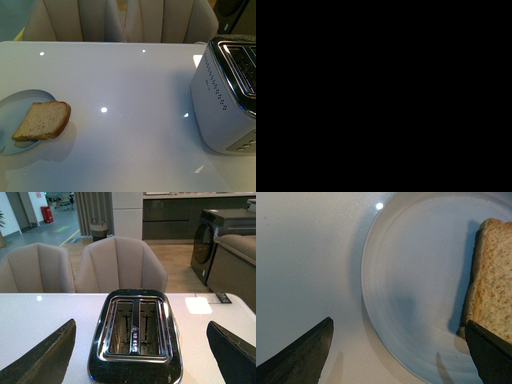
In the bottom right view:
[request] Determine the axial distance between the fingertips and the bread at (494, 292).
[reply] 3.4 centimetres
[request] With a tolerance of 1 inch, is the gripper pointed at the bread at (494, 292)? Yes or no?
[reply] No
